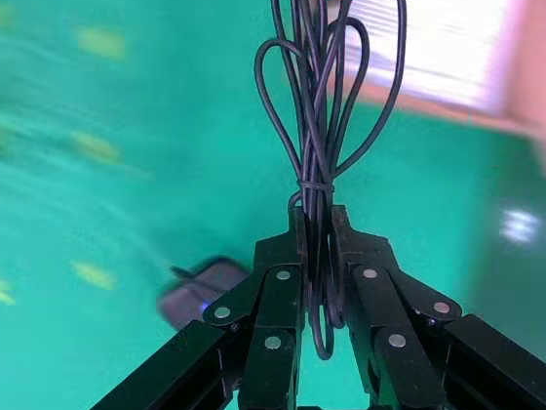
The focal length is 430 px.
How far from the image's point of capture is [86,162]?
24.2 centimetres

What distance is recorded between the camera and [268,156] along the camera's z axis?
0.920 feet

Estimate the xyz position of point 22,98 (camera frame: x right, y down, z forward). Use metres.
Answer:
(-0.128, -0.054, 0.223)

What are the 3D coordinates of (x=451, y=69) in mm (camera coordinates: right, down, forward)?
(133, -100, 311)

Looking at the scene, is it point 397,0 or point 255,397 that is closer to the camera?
point 255,397

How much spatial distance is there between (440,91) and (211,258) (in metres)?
0.207

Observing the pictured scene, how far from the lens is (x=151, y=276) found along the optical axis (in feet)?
0.898

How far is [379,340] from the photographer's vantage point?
8.7cm

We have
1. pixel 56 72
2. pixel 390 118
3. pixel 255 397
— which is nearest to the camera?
pixel 255 397

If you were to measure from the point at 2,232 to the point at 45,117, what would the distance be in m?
0.067

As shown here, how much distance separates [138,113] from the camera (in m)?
0.246

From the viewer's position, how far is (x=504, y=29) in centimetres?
31.6

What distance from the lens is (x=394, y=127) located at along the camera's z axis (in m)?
0.311

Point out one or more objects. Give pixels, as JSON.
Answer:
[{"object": "small black oval mouse", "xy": [202, 298]}]

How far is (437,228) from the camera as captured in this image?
353 millimetres

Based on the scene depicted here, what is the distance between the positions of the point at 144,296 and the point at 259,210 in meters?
0.093

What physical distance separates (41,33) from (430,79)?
24.8 cm
